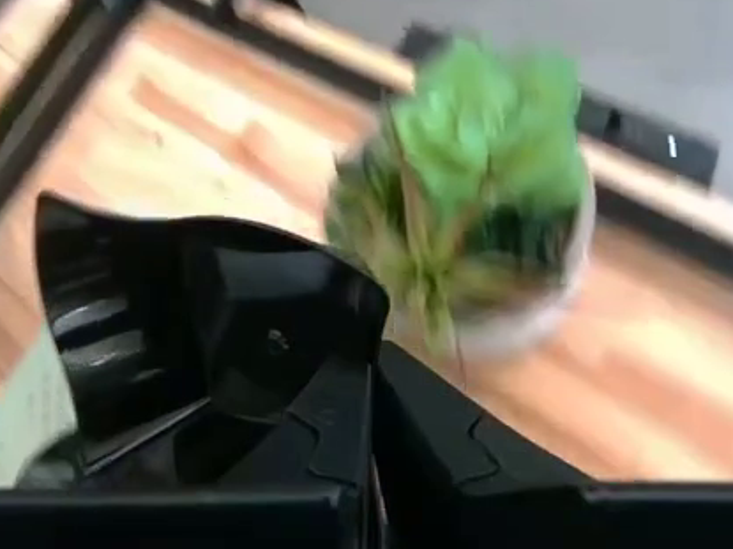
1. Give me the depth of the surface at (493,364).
38.1 cm
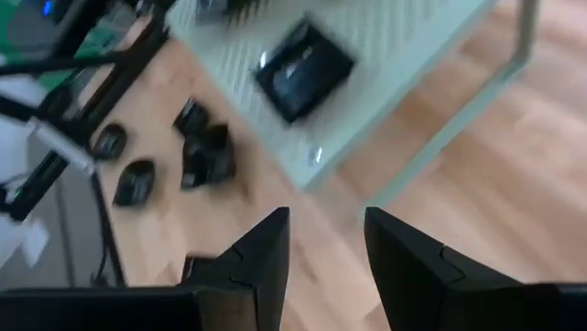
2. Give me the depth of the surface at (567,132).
24.6 cm
